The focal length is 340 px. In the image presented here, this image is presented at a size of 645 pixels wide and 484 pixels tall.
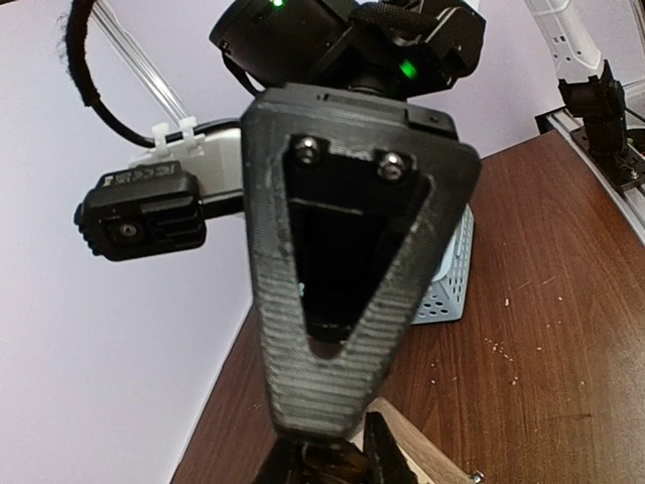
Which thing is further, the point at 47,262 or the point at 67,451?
the point at 47,262

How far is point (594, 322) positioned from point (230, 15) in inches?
15.14

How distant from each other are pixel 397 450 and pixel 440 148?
0.075 metres

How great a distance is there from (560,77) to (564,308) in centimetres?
29.8

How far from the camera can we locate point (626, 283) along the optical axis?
263 millimetres

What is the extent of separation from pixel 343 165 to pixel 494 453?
0.291m

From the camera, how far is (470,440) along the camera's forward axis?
10.48 inches

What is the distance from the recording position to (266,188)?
0.076 m

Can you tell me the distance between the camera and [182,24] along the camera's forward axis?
0.606 metres

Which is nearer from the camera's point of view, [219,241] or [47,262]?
[47,262]

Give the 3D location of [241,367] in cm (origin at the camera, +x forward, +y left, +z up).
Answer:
(57.4, 16.3, -20.8)

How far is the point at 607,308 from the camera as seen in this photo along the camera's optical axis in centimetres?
26.4

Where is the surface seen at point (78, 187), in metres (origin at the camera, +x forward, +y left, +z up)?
(0.507, 0.475, 0.121)

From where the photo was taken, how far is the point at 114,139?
597 mm

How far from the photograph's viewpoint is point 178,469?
452 millimetres

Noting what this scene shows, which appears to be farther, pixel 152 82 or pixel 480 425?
pixel 152 82

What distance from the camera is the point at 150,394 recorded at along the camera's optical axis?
0.507m

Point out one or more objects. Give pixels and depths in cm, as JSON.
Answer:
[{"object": "board", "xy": [438, 456], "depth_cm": 25.1}, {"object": "light blue lattice basket", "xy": [448, 287], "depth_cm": 35.2}]
